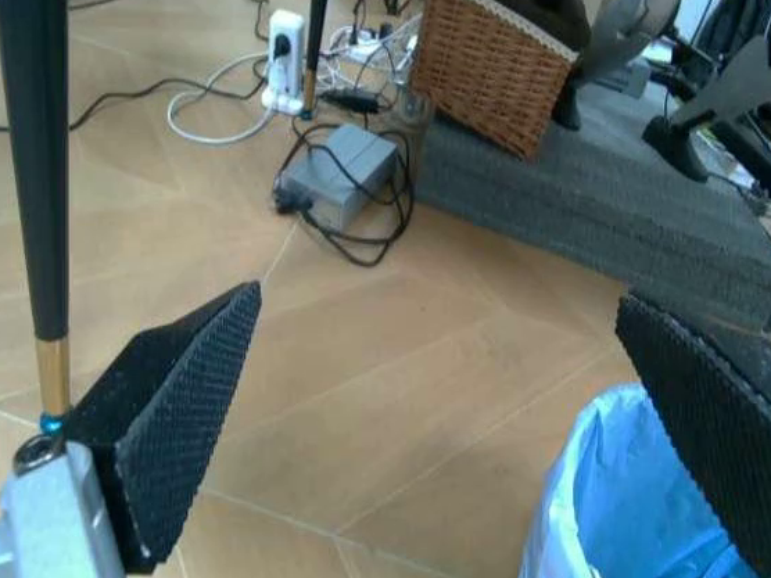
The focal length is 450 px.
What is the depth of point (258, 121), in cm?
99.9
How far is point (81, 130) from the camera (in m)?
0.833
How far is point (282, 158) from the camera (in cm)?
91.6
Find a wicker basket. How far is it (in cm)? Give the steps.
Location: (487, 67)
Edges: (422, 30), (552, 104)
Size in pixels = √((552 - 422)² + (104 - 30)²) = 150 px
Physical size ≈ 26.9 cm
Distance = focal length · physical size / size in pixels = 450 · 26.9 / 150 = 80.7 cm
